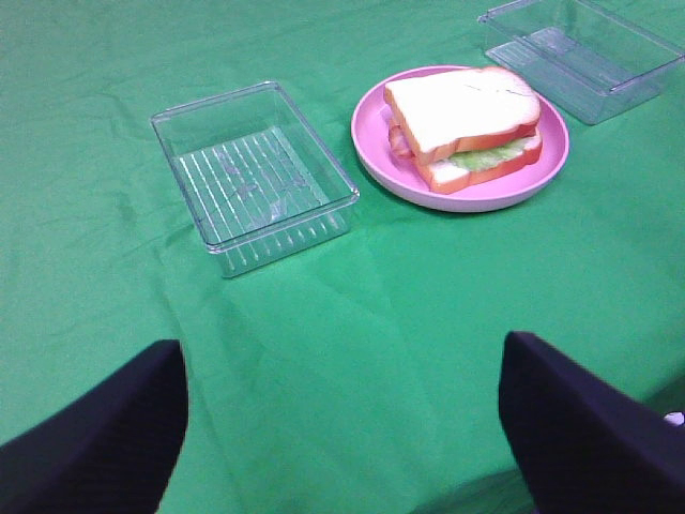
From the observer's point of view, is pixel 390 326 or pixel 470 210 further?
pixel 470 210

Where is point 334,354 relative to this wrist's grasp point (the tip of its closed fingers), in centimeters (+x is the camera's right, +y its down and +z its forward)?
(-0.4, 5.9, 27.5)

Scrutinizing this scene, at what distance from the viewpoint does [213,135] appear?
55.5 centimetres

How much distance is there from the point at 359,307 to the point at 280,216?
121 mm

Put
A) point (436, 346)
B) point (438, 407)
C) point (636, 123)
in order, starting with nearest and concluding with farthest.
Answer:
point (438, 407)
point (436, 346)
point (636, 123)

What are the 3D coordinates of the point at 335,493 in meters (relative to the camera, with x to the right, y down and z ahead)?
(-0.003, 0.163, 0.334)

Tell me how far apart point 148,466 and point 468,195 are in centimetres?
43.3

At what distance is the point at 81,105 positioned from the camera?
604 mm

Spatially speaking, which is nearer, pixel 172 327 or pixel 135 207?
pixel 172 327

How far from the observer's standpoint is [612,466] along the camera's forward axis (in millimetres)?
77

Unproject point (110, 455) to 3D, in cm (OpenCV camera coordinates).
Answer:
(-3.6, 3.5, 8.4)

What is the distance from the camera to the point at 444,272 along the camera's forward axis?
44.4 cm

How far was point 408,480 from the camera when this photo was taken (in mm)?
338

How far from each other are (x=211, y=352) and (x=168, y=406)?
302 millimetres

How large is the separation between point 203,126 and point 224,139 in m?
0.03

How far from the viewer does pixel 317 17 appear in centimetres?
73.2

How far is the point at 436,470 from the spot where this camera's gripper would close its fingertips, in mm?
260

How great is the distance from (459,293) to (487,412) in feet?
0.32

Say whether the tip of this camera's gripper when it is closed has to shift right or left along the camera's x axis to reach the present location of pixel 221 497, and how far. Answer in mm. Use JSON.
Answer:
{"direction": "left", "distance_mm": 74}

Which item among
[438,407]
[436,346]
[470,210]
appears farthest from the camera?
[470,210]

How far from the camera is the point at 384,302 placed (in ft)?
1.40

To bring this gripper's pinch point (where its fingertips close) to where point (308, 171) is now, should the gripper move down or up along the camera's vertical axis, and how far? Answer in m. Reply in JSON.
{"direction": "up", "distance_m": 0.093}

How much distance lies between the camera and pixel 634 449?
0.240 ft

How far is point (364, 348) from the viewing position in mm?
399

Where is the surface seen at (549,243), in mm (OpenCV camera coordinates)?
(183, 9, 465)

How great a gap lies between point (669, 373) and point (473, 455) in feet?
0.53

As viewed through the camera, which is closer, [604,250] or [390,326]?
[390,326]
